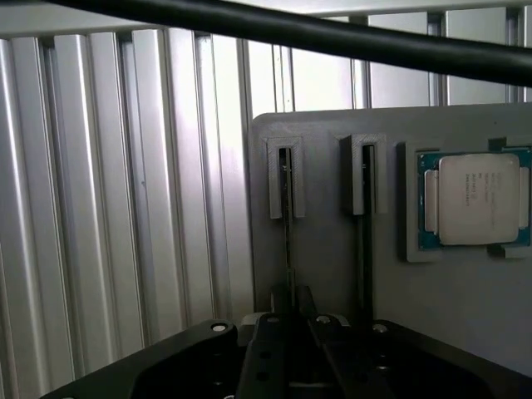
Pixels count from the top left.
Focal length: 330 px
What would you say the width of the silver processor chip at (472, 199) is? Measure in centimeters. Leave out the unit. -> 3.9
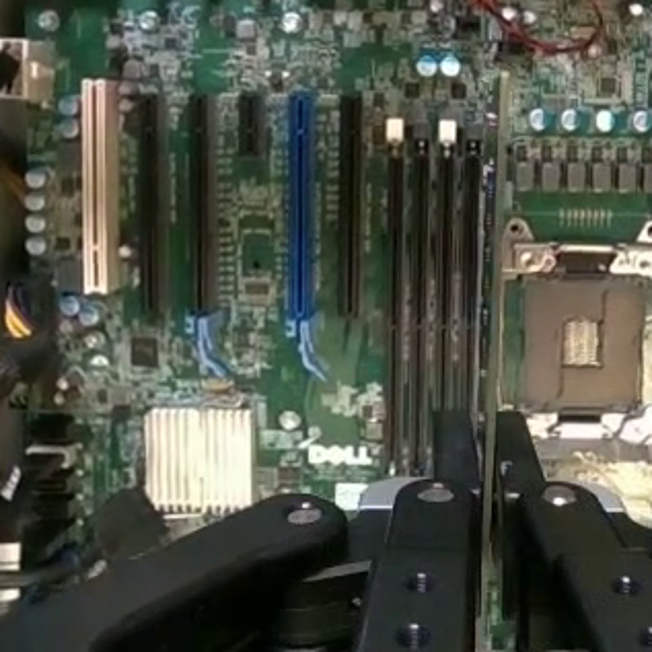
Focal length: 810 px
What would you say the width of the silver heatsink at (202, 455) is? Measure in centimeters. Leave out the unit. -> 4.5
